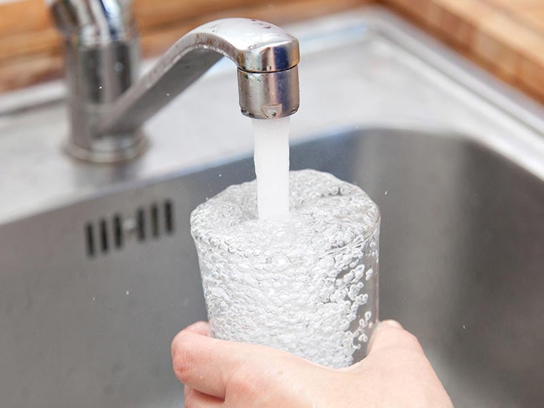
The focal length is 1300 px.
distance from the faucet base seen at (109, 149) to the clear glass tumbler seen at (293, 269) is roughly 252 mm
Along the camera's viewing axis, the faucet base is 764 mm out.
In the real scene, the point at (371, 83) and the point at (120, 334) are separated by 304 mm, point to point.
